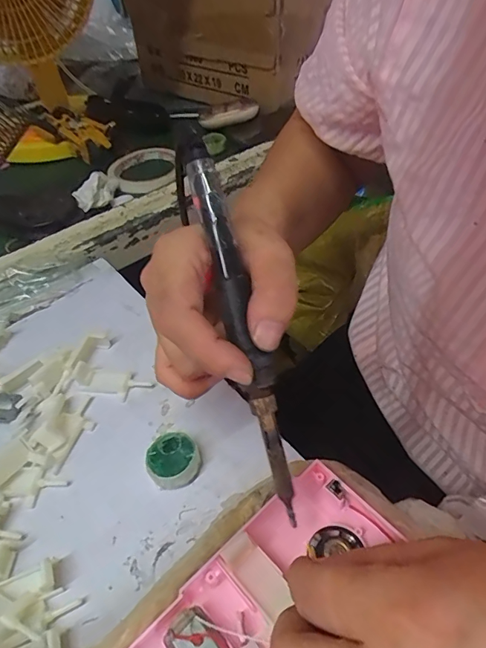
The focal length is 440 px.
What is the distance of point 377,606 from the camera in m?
0.140

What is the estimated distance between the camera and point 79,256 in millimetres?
436

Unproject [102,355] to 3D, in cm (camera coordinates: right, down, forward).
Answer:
(-11.5, 2.6, 35.7)

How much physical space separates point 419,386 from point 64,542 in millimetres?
249

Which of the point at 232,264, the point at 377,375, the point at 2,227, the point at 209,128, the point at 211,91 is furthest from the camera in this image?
the point at 211,91

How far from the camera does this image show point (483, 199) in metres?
0.213

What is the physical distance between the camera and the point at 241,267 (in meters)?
0.211

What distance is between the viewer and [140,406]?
32.3 cm

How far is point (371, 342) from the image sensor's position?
395mm

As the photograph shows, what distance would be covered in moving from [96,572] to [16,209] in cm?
39.3

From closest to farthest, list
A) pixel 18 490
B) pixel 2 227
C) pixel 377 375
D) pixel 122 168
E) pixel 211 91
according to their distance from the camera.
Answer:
pixel 18 490
pixel 377 375
pixel 2 227
pixel 122 168
pixel 211 91

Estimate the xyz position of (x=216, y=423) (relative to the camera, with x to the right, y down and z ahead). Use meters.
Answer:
(-0.018, 0.070, 0.307)

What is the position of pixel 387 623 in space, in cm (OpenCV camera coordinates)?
(4.5, 9.3, 13.6)

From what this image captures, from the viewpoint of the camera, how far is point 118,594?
0.792 feet

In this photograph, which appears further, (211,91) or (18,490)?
(211,91)

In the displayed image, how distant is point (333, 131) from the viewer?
330 mm

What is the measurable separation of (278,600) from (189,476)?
0.095m

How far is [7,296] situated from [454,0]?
389mm

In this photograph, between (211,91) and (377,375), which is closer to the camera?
(377,375)

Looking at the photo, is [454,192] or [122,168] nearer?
[454,192]

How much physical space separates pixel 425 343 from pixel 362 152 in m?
0.157

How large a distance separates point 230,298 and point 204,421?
130mm

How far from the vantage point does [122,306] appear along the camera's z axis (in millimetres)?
396
